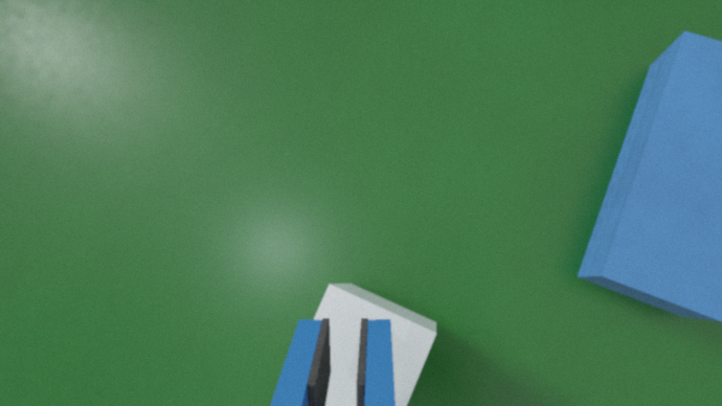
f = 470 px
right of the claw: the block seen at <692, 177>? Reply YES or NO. YES
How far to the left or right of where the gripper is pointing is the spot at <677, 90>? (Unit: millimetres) That's 129 mm to the right.
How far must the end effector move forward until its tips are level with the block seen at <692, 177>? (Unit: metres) The block seen at <692, 177>: 0.042 m.
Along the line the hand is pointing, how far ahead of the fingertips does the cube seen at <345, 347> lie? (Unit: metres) 0.020 m more.
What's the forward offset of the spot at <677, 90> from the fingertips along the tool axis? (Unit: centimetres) 5.7 cm ahead.
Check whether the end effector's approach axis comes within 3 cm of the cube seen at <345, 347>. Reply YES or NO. YES
